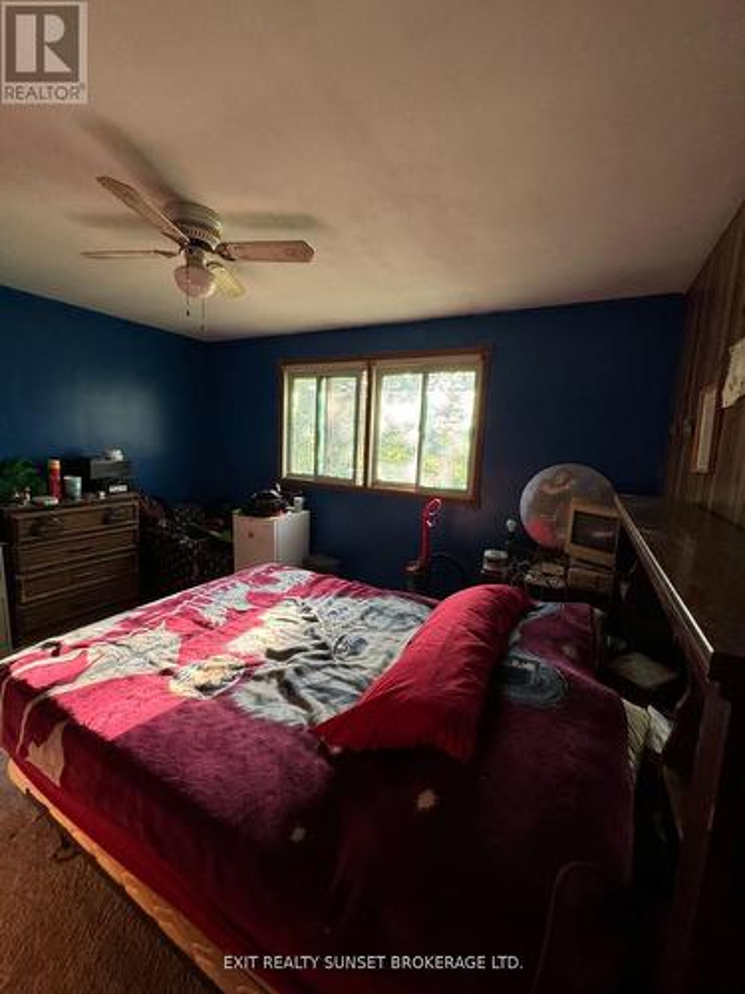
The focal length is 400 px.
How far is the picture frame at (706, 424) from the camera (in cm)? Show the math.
Opposite edges: (710, 385), (699, 474)
Actual size ≈ 37.5 cm
Apparent size = √((710 − 699)² + (474 − 385)²) = 90 px
Depth = focal length × actual size / apparent size = 400 × 37.5 / 90 = 166.7 cm
